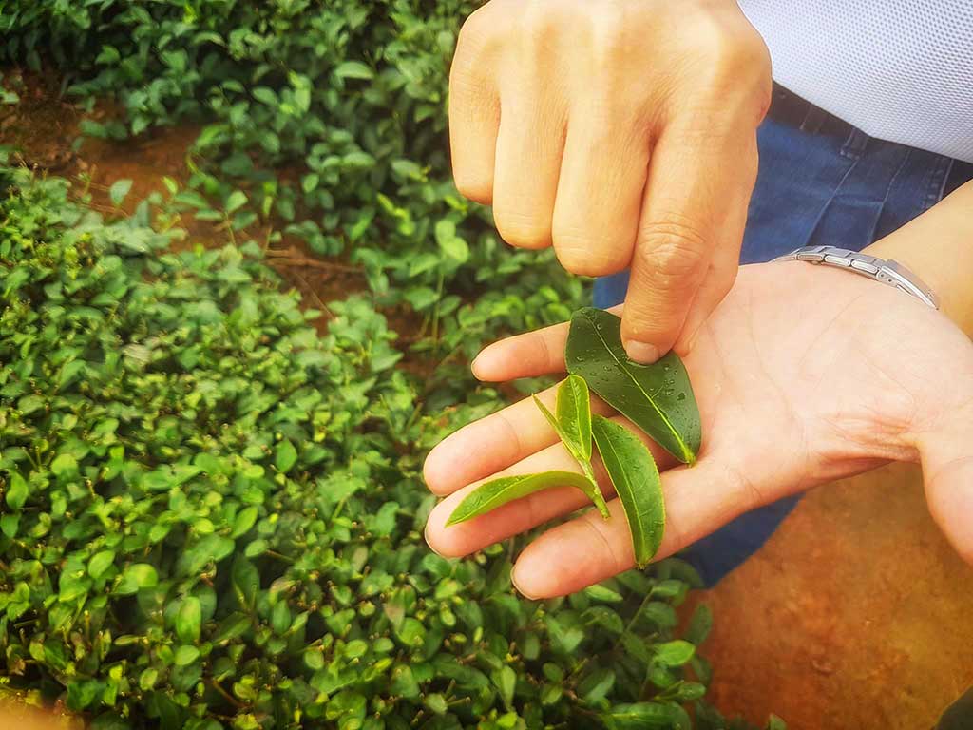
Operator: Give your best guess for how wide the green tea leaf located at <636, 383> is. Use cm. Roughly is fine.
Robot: 3 centimeters
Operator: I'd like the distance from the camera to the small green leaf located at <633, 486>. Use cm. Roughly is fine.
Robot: 27 centimeters
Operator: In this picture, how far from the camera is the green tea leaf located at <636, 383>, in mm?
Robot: 296 millimeters
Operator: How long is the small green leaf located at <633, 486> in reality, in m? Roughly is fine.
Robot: 0.05 meters
